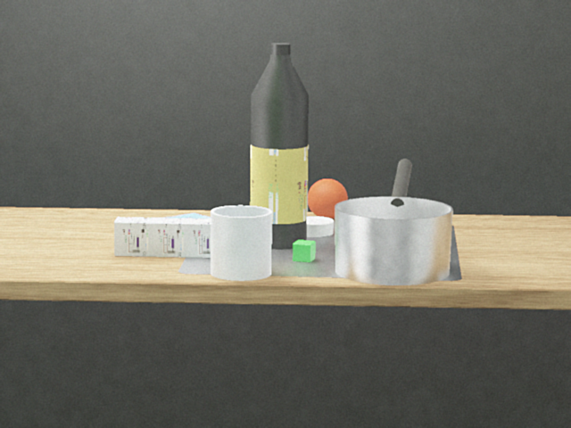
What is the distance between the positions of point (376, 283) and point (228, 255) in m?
0.211

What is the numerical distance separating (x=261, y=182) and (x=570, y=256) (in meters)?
0.483

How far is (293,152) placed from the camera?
103.05 inches

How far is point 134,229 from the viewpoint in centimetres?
257.3

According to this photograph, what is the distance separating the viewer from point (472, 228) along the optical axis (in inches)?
110.77

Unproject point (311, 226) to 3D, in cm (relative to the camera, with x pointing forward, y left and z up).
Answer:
(272.8, -4.2, -1.9)

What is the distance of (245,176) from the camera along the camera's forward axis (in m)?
3.197

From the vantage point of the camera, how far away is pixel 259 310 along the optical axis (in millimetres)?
3247

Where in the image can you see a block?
(303, 251)

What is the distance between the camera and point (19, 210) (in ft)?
9.565

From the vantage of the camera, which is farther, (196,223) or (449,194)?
(449,194)

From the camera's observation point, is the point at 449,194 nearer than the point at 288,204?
No

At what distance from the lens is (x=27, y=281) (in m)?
2.430

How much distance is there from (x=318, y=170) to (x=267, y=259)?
755mm

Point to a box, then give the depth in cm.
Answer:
(162,237), 257.4 cm

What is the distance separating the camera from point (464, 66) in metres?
3.146

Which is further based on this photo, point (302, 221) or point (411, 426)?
point (411, 426)

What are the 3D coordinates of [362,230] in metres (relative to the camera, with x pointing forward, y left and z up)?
(2.419, -0.108, -0.023)

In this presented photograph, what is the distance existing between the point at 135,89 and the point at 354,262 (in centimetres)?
87.5
